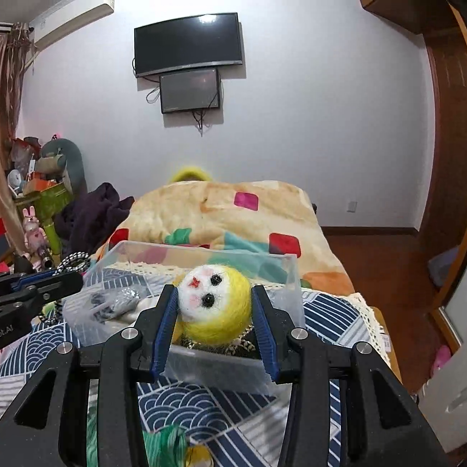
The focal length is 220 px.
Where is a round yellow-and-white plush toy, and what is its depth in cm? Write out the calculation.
Position in the image: (213, 292)
Edge pixels: (210, 345), (217, 264)
Apparent size = √((217 − 210)² + (345 − 264)²) = 81 px
Actual size ≈ 4.6 cm
Depth = focal length × actual size ÷ apparent size = 220 × 4.6 ÷ 81 = 12.5 cm
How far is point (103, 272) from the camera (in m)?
0.28
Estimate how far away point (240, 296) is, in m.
0.11
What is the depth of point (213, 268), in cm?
12.8
